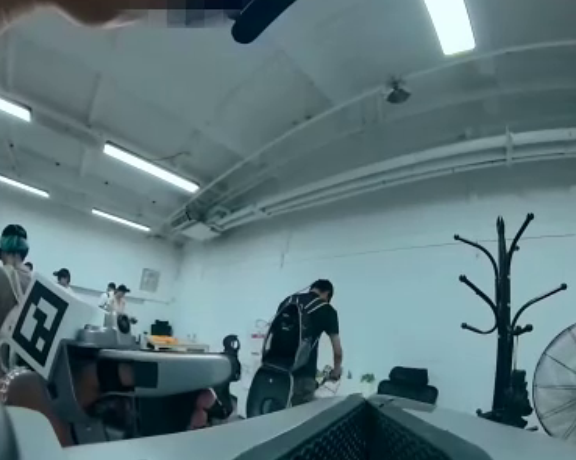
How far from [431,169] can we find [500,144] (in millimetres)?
609

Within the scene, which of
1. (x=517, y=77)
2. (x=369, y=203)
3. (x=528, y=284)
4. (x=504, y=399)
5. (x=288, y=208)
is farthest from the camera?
(x=288, y=208)

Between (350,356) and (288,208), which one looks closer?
(350,356)

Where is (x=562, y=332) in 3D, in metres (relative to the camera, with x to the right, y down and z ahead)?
(1.401, 0.491, 0.601)

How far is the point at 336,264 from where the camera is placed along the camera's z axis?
2639mm

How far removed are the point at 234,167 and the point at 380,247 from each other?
1.878 m

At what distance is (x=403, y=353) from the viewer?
1696 mm

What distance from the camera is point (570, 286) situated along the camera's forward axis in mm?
894

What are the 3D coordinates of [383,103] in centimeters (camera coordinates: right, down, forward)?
(89.0, -134.7, 222.9)

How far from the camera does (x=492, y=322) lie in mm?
1261

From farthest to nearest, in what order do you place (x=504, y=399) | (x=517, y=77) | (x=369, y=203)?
(x=369, y=203)
(x=517, y=77)
(x=504, y=399)

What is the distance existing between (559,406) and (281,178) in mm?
3811

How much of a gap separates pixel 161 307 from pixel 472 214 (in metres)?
6.489

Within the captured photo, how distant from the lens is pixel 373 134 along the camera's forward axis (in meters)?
2.515

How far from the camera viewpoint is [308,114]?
2767mm

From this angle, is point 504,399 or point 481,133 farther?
point 481,133

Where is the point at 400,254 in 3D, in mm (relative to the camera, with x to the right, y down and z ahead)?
(1079, 223, 2107)

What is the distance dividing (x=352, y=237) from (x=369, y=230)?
22.6 cm

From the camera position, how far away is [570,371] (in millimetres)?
489

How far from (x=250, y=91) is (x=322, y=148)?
1060 millimetres

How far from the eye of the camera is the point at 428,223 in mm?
2015

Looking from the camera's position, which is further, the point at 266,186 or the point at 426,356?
the point at 266,186

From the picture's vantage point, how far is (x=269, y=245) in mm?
3681
